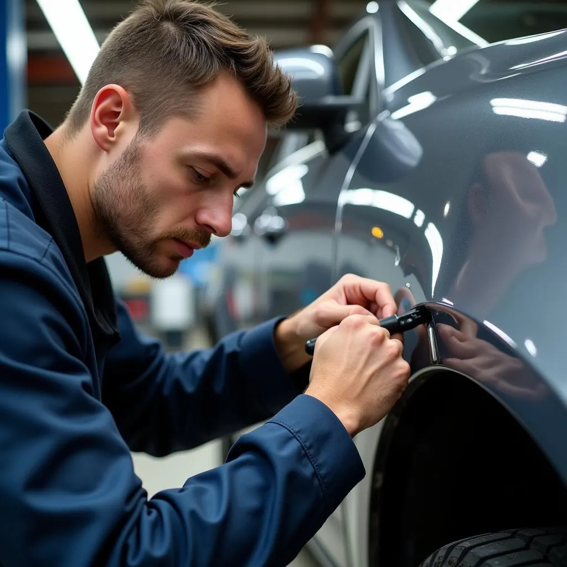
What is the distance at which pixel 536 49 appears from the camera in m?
0.82

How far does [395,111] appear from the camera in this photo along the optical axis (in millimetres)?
1119

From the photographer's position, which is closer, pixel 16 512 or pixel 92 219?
pixel 16 512

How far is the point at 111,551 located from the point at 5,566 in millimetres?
120

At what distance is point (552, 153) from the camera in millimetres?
643

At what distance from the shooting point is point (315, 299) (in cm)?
121

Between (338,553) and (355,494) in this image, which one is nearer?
(355,494)

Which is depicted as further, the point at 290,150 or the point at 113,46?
the point at 290,150

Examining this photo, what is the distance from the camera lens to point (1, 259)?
712 mm

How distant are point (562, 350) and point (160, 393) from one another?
2.99ft

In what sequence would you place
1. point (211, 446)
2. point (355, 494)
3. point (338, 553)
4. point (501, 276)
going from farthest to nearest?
1. point (211, 446)
2. point (338, 553)
3. point (355, 494)
4. point (501, 276)

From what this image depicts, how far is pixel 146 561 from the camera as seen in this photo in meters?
0.69

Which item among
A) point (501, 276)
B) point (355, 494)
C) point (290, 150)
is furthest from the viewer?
point (290, 150)

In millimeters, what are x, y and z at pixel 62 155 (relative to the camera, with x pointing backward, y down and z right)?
(-1062, -197, -340)

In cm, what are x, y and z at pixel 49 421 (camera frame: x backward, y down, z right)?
(-68, 14, -23)

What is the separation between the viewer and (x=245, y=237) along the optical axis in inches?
93.3

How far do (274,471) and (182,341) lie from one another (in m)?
4.95

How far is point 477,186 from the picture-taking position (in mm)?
730

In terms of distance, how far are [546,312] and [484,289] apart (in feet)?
0.25

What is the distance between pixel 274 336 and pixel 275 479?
518mm

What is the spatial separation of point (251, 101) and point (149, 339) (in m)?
0.58

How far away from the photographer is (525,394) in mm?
580

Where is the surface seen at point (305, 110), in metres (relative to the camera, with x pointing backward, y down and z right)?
(-1.37, -0.34, 0.04)
